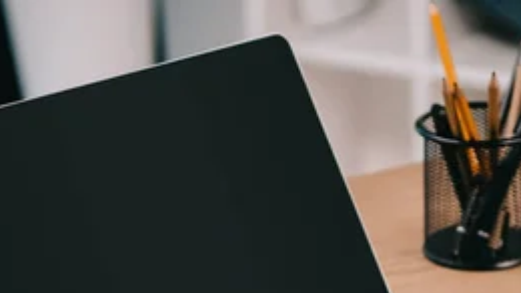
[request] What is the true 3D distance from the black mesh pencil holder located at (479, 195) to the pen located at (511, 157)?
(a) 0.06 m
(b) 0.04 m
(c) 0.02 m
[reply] b
